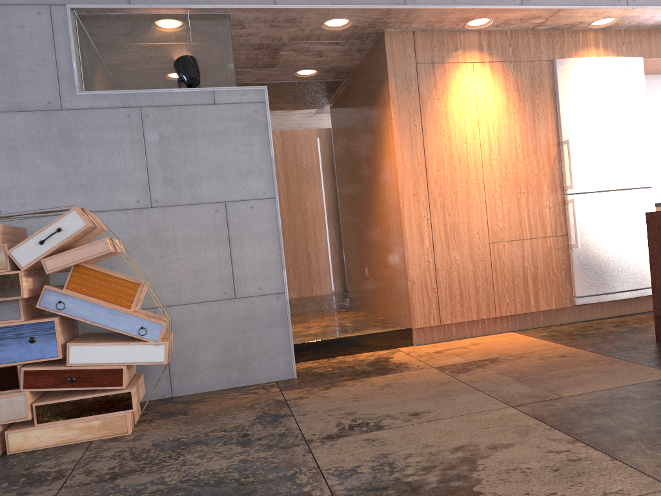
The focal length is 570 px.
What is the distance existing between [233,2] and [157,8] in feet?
1.74

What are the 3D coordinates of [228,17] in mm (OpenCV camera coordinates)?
(-925, -1777, 4186)

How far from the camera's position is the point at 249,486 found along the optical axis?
2.34 m

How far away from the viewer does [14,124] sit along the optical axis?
3.76m

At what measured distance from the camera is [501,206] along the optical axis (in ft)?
16.9

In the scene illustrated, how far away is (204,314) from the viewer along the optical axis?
13.3 ft

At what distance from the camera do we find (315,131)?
9.21 m

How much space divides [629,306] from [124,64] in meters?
4.88

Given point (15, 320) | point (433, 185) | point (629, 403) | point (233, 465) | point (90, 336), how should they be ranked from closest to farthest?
point (233, 465) < point (629, 403) < point (15, 320) < point (90, 336) < point (433, 185)

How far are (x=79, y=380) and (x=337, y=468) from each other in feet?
5.40

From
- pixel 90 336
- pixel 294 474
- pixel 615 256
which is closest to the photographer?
pixel 294 474

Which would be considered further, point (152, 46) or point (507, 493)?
point (152, 46)

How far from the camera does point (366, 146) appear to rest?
225 inches

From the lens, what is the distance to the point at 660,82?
618cm

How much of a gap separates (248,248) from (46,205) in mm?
1358

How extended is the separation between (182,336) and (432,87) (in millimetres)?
2939

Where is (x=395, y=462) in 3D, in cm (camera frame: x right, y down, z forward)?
(17, 86, 244)

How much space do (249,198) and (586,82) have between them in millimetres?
3330

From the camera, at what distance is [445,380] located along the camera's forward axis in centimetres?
373

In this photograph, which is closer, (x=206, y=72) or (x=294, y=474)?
(x=294, y=474)

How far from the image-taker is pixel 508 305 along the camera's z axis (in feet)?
16.9

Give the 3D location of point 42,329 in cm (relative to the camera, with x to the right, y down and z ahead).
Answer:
(-171, 38, 313)
